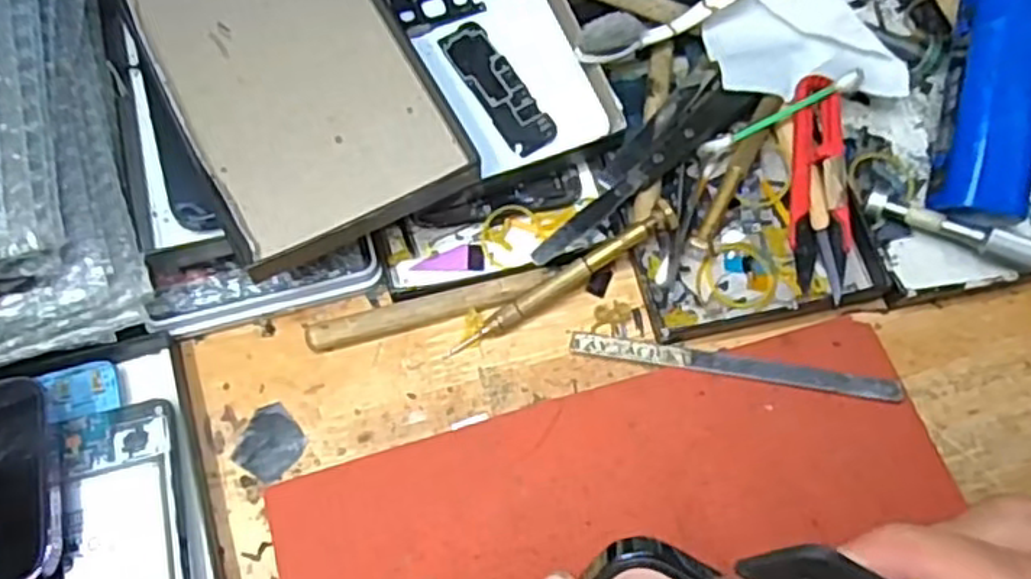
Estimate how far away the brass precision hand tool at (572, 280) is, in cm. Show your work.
Opposite edges: (451, 349), (670, 222)
True size parallel to the image plane ≈ 10.5 cm
Size in the image = √((670 − 451)² + (349 − 222)²) = 253 px
Focal length ≈ 850 px
Depth = focal length × true size ÷ size in the image = 850 × 10.5 ÷ 253 = 35.3 cm
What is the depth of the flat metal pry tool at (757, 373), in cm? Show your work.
Opposite edges: (569, 341), (904, 392)
True size parallel to the image plane ≈ 13.7 cm
Size in the image = √((904 − 569)² + (392 − 341)²) = 339 px
Depth = focal length × true size ÷ size in the image = 850 × 13.7 ÷ 339 = 34.4 cm
